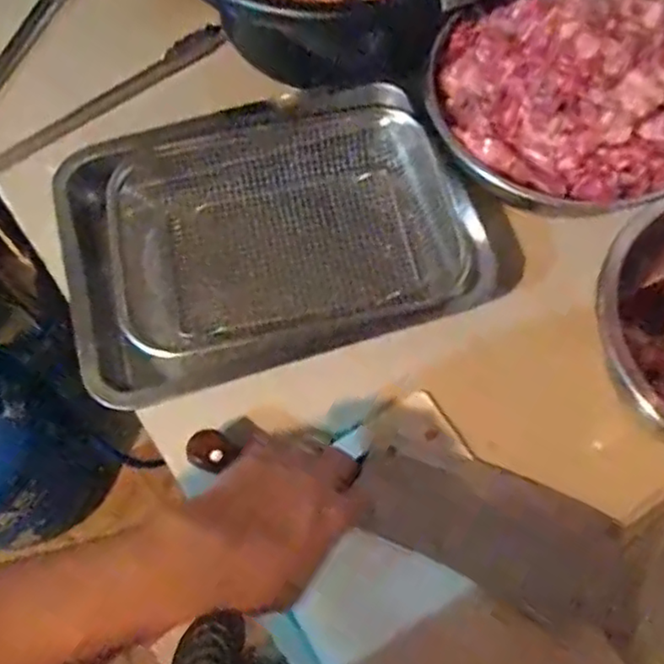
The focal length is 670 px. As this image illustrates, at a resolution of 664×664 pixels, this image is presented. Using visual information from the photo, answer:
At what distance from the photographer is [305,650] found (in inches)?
19.73

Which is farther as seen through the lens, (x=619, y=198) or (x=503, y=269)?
(x=503, y=269)

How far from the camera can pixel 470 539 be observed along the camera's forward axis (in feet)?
1.75

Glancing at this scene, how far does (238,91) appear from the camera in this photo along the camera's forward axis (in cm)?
74.8

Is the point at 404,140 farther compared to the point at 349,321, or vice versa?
the point at 404,140

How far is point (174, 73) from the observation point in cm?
71.9

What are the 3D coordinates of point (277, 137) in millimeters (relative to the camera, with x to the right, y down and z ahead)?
(-54, -192, 659)

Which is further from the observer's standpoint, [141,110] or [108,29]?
[108,29]

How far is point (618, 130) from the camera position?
0.52m

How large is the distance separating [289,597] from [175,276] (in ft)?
1.08

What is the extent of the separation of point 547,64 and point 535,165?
7.7cm

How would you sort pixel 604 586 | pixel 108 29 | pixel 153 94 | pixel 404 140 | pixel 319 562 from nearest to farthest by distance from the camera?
1. pixel 319 562
2. pixel 604 586
3. pixel 404 140
4. pixel 153 94
5. pixel 108 29

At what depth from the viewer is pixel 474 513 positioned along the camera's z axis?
21.14 inches

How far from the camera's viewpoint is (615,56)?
1.693ft

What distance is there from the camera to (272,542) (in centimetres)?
40.8

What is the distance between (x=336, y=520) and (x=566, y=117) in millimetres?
356

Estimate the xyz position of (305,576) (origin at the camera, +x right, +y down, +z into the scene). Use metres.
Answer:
(-0.016, 0.152, 0.414)

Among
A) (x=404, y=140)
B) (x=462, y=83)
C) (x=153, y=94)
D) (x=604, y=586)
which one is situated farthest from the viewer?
(x=153, y=94)

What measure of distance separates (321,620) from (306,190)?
0.39 m

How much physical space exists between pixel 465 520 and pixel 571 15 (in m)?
0.40

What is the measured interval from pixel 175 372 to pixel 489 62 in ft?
1.17

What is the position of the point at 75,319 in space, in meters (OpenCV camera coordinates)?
(-0.220, -0.011, 0.572)

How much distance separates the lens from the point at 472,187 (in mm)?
597
